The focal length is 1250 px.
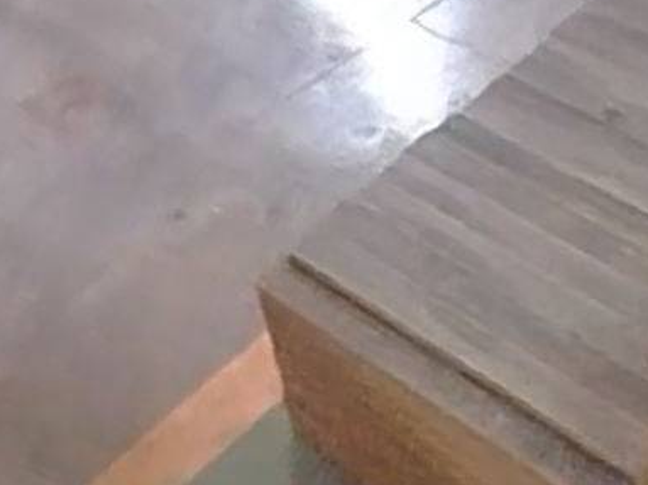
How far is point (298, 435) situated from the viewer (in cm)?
171.1

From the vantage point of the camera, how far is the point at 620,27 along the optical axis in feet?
6.208

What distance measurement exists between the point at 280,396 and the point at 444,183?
16.06 inches

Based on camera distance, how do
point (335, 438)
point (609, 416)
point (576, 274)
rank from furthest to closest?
point (335, 438)
point (576, 274)
point (609, 416)

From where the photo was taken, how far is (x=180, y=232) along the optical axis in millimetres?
2339

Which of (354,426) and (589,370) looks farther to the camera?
(354,426)

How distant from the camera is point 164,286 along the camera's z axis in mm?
2275

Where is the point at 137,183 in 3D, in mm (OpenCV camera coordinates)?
(-352, -114, 2492)

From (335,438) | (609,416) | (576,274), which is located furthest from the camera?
(335,438)

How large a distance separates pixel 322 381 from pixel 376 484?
179mm

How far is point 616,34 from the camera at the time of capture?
6.092ft

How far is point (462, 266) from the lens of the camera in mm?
1480

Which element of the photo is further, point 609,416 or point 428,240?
point 428,240

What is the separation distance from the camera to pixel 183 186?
2431 mm

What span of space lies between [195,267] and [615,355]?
1.064 metres

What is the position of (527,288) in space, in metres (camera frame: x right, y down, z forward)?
(0.235, 0.053, 1.434)

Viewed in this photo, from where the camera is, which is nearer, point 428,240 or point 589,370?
point 589,370

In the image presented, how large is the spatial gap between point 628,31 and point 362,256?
664 millimetres

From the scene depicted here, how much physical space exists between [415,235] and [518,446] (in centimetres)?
31.6

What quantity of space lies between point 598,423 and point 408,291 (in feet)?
0.967

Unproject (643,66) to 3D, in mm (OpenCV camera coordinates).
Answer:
(459, -255, 1758)

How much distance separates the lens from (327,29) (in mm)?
2719

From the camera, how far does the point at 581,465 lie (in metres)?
1.288
